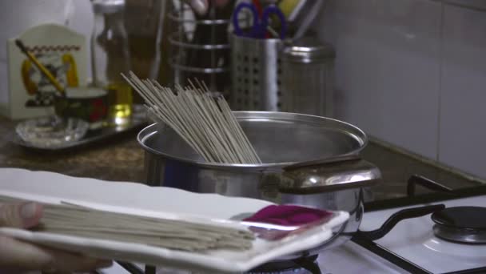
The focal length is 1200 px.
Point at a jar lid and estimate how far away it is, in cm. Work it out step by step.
Pixel: (308, 50)
Edges: (284, 50), (334, 50)
Size in the image = 334 - 284 = 50 px
True size ≈ 7.2 cm
Depth = focal length * true size / size in the image = 1200 * 7.2 / 50 = 172.8 cm
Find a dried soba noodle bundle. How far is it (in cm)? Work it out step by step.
Pixel: (198, 119)
Edges: (129, 73), (260, 163)
Size in the image = sqrt((260 - 129)^2 + (163 - 73)^2) = 159 px
True size ≈ 16.5 cm
Depth = focal length * true size / size in the image = 1200 * 16.5 / 159 = 124.5 cm
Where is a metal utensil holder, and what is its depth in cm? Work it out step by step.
Pixel: (204, 50)
Edges: (175, 6), (223, 93)
Size in the image = sqrt((223 - 175)^2 + (93 - 6)^2) = 99 px
True size ≈ 15.4 cm
Depth = focal length * true size / size in the image = 1200 * 15.4 / 99 = 186.7 cm
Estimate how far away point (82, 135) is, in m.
1.749
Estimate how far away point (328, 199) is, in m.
1.140
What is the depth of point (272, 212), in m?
1.028
